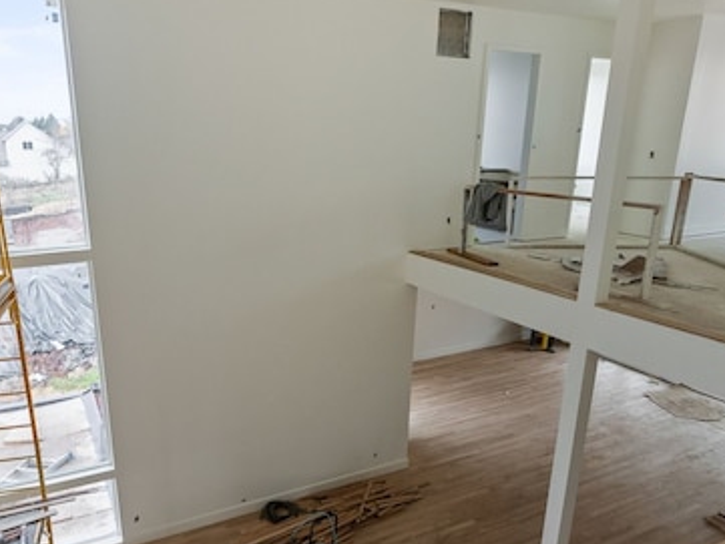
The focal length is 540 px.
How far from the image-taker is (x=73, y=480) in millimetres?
4422

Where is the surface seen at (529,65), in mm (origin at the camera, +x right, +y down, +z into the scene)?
(2112, -2675, 7805)

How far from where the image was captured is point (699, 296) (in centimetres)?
445

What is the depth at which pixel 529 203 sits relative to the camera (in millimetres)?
7608

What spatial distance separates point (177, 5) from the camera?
434 centimetres

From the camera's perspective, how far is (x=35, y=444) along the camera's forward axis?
3887 mm

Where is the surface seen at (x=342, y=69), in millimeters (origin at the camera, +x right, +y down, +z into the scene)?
(-231, -1854, 5240)

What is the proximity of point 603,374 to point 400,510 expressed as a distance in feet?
17.9

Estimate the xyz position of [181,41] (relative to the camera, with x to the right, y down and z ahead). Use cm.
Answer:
(-149, -185, 440)

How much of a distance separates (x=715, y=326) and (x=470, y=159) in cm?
311

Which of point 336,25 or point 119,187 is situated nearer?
point 119,187

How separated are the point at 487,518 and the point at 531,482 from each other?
0.94 meters

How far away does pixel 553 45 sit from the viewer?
731 cm

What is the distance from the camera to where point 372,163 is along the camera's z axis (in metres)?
5.58

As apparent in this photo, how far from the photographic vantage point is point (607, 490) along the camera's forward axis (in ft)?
20.9

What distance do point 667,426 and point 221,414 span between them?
20.8 feet

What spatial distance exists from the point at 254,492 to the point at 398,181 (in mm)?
3594

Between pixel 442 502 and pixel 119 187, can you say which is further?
pixel 442 502

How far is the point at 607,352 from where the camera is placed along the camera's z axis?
4064mm

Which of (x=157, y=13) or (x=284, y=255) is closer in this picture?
(x=157, y=13)

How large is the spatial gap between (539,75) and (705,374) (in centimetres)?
488

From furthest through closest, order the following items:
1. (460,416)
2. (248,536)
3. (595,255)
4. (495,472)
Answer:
(460,416) → (495,472) → (248,536) → (595,255)

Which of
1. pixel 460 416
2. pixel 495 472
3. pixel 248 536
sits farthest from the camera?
pixel 460 416
